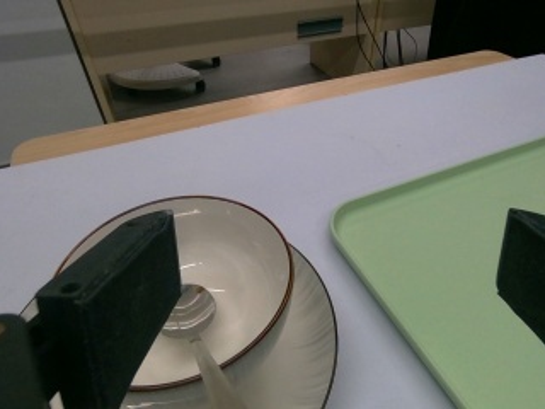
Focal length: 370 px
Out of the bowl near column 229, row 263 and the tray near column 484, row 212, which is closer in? the bowl
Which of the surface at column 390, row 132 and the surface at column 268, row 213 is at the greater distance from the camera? the surface at column 390, row 132
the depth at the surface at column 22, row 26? 1114 mm
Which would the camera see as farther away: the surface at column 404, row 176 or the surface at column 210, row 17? the surface at column 210, row 17
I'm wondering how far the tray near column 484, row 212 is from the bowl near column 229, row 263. 226 mm
